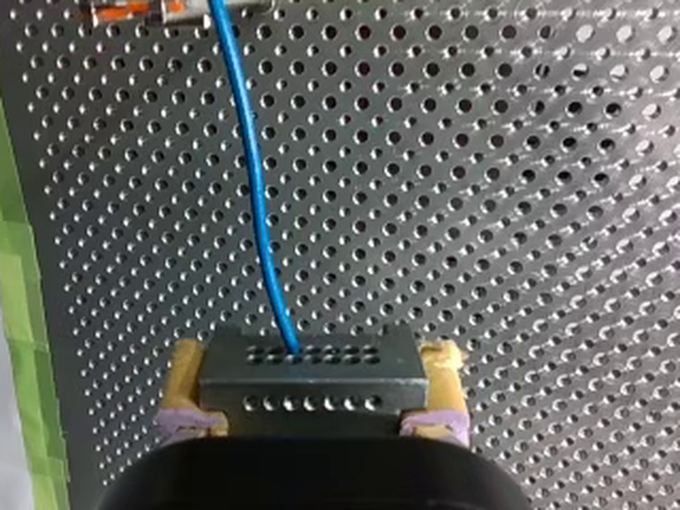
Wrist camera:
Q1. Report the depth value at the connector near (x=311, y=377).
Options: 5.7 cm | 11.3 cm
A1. 11.3 cm

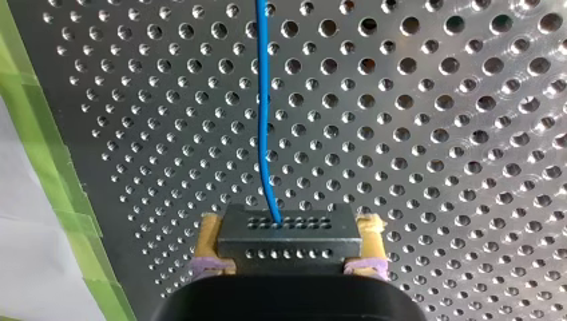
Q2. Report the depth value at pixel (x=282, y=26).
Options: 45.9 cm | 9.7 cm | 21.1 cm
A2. 21.1 cm

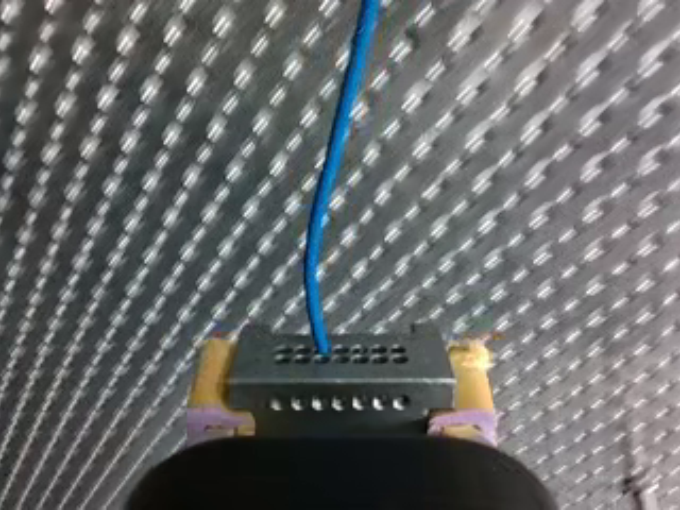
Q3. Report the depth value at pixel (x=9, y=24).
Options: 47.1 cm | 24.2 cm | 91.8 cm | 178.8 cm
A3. 24.2 cm

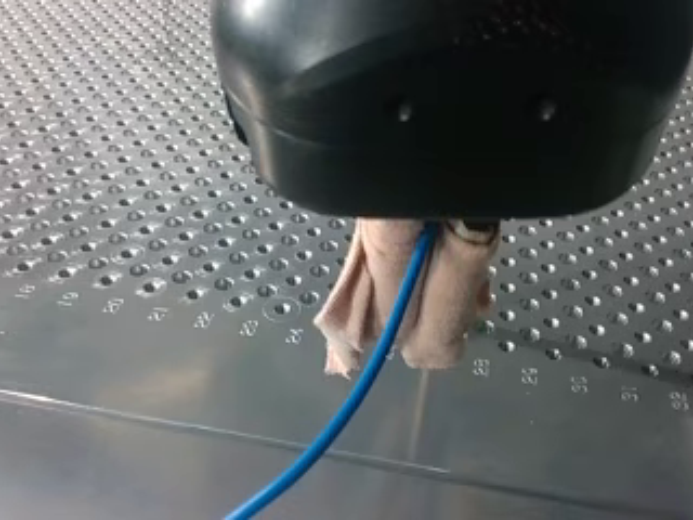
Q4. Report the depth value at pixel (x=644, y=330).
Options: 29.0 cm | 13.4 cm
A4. 29.0 cm

